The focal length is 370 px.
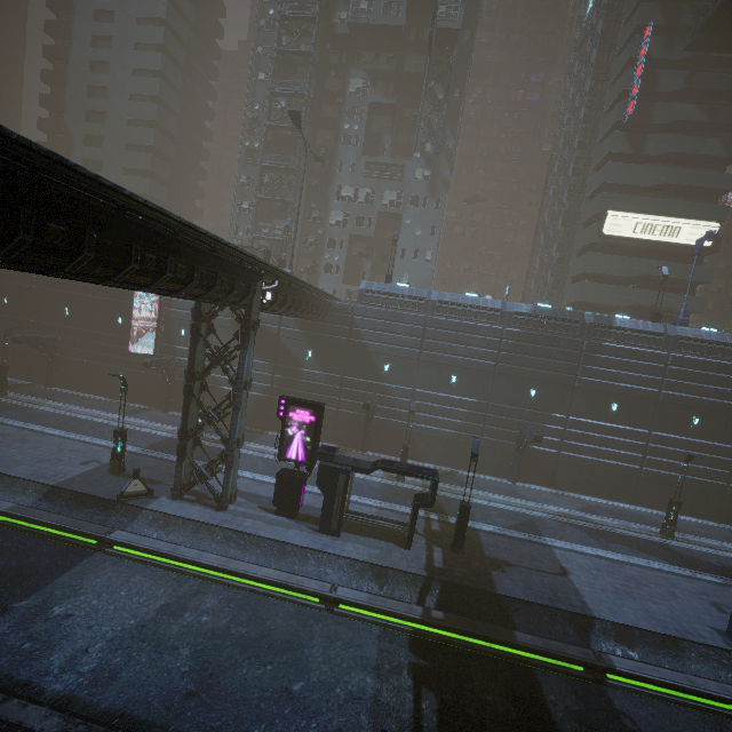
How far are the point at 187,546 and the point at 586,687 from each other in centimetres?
1651

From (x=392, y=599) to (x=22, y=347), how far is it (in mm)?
40785

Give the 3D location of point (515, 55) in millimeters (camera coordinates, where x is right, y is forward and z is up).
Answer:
(25425, 62344, 52895)

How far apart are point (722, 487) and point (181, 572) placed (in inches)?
1425

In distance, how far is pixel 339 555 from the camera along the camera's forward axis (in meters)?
16.3

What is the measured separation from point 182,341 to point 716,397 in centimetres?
4266

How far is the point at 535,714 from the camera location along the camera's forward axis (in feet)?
38.1

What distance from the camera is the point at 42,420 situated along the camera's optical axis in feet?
85.7

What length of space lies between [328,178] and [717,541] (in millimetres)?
47904

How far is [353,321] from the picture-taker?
3011 cm

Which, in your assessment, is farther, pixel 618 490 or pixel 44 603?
pixel 618 490

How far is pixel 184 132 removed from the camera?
169ft

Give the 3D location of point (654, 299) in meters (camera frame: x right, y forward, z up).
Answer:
(29.49, 37.38, 6.83)

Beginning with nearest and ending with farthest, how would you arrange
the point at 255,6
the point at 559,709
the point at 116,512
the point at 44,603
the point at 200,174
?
the point at 559,709 → the point at 44,603 → the point at 116,512 → the point at 200,174 → the point at 255,6

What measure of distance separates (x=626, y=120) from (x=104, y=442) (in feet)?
174

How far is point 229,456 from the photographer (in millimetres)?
17891

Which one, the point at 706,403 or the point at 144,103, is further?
the point at 144,103

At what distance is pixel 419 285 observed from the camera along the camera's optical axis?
43094mm

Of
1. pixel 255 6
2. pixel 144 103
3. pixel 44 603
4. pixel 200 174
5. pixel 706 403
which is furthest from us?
pixel 255 6

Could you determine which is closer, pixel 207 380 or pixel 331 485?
pixel 331 485

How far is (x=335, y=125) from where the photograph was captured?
4306cm

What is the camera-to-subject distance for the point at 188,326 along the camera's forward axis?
32406mm

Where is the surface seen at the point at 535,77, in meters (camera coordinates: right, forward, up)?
(28.86, 62.19, 49.07)
